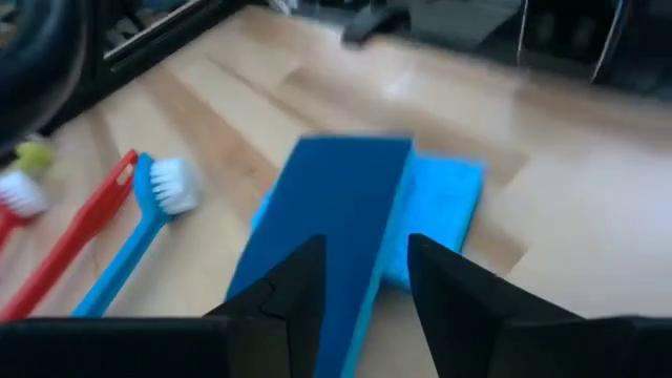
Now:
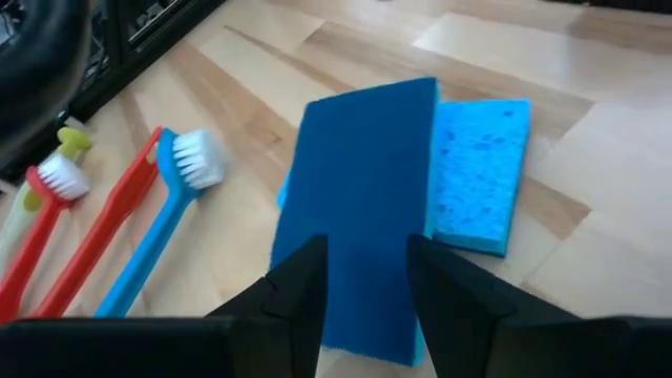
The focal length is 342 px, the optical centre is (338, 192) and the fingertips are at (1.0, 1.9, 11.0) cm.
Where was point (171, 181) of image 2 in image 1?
[146, 204]
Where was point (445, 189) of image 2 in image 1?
[405, 228]
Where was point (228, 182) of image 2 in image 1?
[201, 209]
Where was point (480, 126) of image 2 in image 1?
[439, 177]
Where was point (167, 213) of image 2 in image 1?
[140, 234]
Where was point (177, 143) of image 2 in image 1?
[155, 168]
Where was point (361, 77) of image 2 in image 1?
[335, 120]
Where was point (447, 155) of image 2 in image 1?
[410, 197]
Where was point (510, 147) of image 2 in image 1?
[464, 199]
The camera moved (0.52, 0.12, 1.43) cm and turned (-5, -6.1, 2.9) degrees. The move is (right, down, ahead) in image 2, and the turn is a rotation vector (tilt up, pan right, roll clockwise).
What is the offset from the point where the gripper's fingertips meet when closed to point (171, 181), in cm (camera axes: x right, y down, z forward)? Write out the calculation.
Match in image 1: (146, 204)
Lens distortion: small
With the camera's turn undone = (146, 204) rotated by (5, 6.1, -2.9) degrees = (191, 183)
Parallax in x = 191 - 171 = 20 px
Pixels from centre = 191 - 338 = -147 px
Depth = (focal length * move right - pixels from centre * move ahead) / parallax = (342 * 0.52 - (-147) * 1.43) / 20 = (177.84 - (-210.21)) / 20 = 388.05 / 20 = 19.4 cm
Right of the camera = (x - centre x) * depth / focal length = (171 - 338) * 19.4 / 342 = -9.5 cm
Down from the camera = (y - centre y) * depth / focal length = (181 - 192) * 19.4 / 342 = -0.6 cm
From the fingertips = (right, down, depth) - fingertips = (-9.5, -0.6, 19.4) - (1.0, 1.9, 11.0) = (-10.5, -2.5, 8.4) cm
Between the fingers? no
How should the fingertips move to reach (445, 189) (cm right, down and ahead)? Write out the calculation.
Match in image 1: (405, 228)
Lens distortion: small
With the camera's turn undone = (405, 228) rotated by (5, 6.1, -2.9) degrees = (444, 194)
Parallax in y = 194 - 189 = 5 px, too small to triangulate
Estimated depth: about 12.7 cm
Right of the camera = (x - centre x) * depth / focal length = (445 - 338) * 12.7 / 342 = 4.0 cm
Down from the camera = (y - centre y) * depth / focal length = (189 - 192) * 12.7 / 342 = -0.1 cm
From the fingertips = (right, down, depth) - fingertips = (4.0, -0.1, 12.7) - (1.0, 1.9, 11.0) = (3.0, -2.0, 1.7) cm
Between the fingers? no
